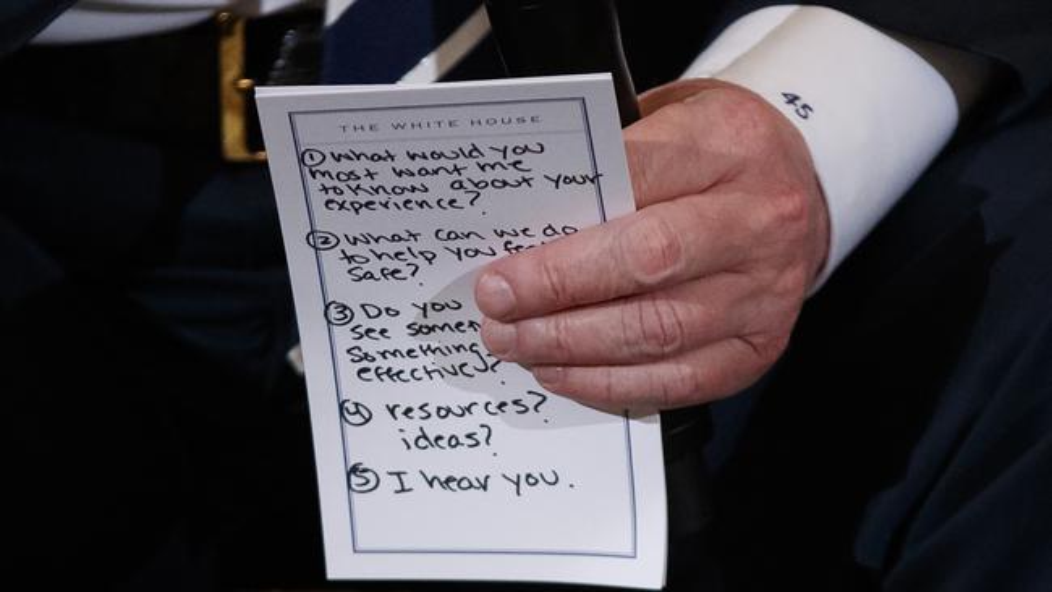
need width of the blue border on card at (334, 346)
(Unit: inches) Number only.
3.5
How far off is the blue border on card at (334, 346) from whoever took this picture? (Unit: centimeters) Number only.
58.3
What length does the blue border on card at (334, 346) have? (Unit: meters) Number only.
0.130
